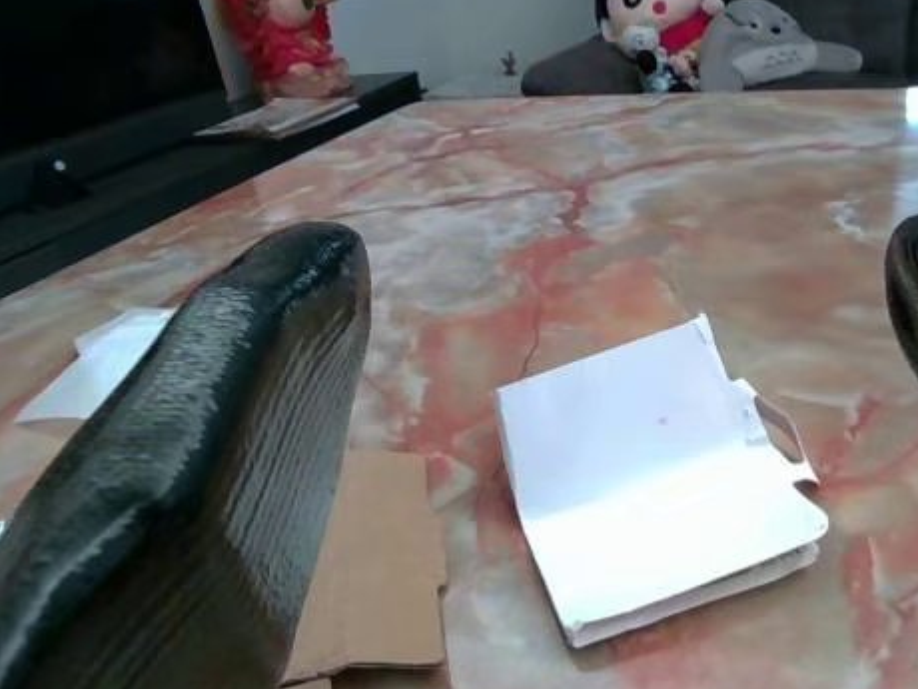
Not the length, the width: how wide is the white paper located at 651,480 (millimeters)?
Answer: about 106 millimeters
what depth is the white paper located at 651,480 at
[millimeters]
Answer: about 276 millimeters
